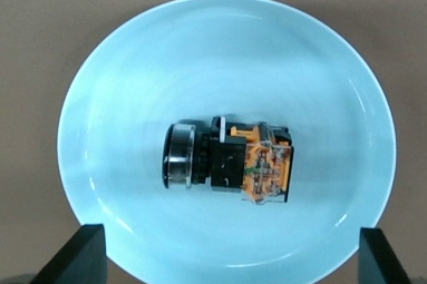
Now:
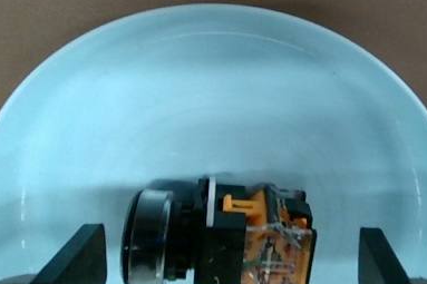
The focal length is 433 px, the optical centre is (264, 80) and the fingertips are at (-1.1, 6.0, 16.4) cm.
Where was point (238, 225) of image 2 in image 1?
[241, 142]
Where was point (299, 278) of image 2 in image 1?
[282, 181]
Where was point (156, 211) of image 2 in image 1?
[185, 137]
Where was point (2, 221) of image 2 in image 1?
[76, 146]
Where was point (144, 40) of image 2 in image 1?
[175, 20]
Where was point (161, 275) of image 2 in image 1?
[189, 179]
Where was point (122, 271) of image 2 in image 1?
[163, 177]
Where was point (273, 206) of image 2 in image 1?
[265, 134]
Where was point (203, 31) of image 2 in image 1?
[218, 14]
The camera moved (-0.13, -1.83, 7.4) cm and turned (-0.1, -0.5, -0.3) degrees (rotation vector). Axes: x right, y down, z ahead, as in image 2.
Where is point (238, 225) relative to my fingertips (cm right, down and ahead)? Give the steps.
Match in image 1: (241, 142)
Lens distortion: small
Corrected for the turn = (241, 142) rotated by (0.1, 0.5, 0.3) degrees = (244, 141)
Disparity in y = 141 - 225 = -84 px
Pixels from centre = 141 - 80 = 61 px
Depth = (focal length × move down - pixels from centre × move ahead) / disparity = (433 × (-1.83) - 61 × 7.4) / (-84) = (-792.39 - 451.4) / (-84) = -1243.79 / (-84) = 14.8 cm
Right of the camera = (x - centre x) × depth / focal length = (238 - 264) × 14.8 / 433 = -0.9 cm
Down from the camera = (y - centre y) × depth / focal length = (225 - 80) × 14.8 / 433 = 5.0 cm
Offset = (right, down, depth) - fingertips = (-0.9, 5.0, 14.8) - (-1.1, 6.0, 16.4) = (0.2, -1.0, -1.6) cm
If I closed now, would that point be between the fingertips? maybe
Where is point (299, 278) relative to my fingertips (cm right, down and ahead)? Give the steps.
Match in image 1: (282, 181)
Lens distortion: small
Corrected for the turn = (282, 181) rotated by (0.1, 0.5, 0.3) degrees = (285, 180)
Disparity in y = 180 - 278 = -98 px
Pixels from centre = 180 - 80 = 100 px
Depth = (focal length × move down - pixels from centre × move ahead) / disparity = (433 × (-1.83) - 100 × 7.4) / (-98) = (-792.39 - 740) / (-98) = -1532.39 / (-98) = 15.6 cm
Right of the camera = (x - centre x) × depth / focal length = (299 - 264) × 15.6 / 433 = 1.3 cm
Down from the camera = (y - centre y) × depth / focal length = (278 - 80) × 15.6 / 433 = 7.1 cm
Offset = (right, down, depth) - fingertips = (1.3, 7.1, 15.6) - (-1.1, 6.0, 16.4) = (2.4, 1.1, -0.8) cm
If I closed now, would that point be between the fingertips? maybe
